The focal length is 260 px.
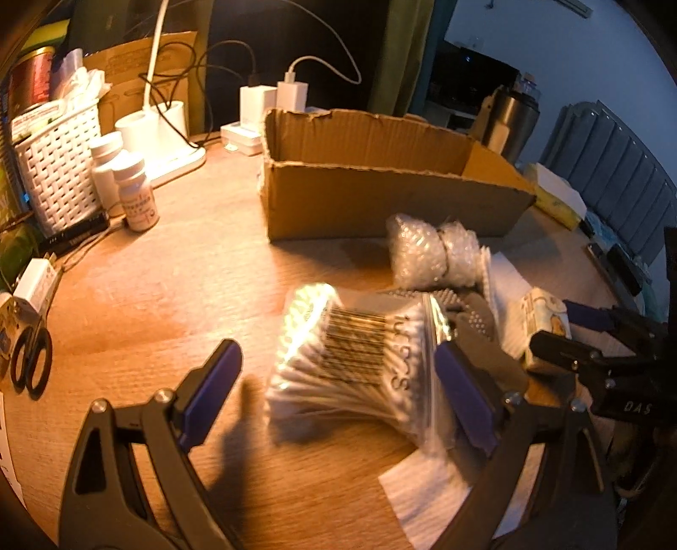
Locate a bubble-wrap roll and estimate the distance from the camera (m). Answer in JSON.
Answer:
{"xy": [436, 250], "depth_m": 0.157}

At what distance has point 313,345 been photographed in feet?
0.36

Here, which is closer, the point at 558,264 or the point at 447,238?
the point at 447,238

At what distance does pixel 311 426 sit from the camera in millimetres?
110

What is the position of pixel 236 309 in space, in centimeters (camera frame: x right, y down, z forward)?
(-6.0, 2.2, 14.7)

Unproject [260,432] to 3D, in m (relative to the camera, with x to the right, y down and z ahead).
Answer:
(-0.036, 0.076, 0.104)

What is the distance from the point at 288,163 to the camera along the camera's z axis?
0.14 metres

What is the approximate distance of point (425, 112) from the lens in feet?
3.31

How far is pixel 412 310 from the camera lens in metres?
0.13

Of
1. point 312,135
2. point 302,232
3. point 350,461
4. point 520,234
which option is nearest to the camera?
point 350,461

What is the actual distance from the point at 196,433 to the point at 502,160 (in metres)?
0.35

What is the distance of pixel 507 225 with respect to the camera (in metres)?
0.23

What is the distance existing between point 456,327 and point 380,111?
921 millimetres

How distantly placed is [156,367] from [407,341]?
0.13 metres

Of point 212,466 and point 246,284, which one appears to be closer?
point 212,466

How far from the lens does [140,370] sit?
4.22 inches

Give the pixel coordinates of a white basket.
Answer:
[55, 169]

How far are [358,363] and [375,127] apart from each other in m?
0.24

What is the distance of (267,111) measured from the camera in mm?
200
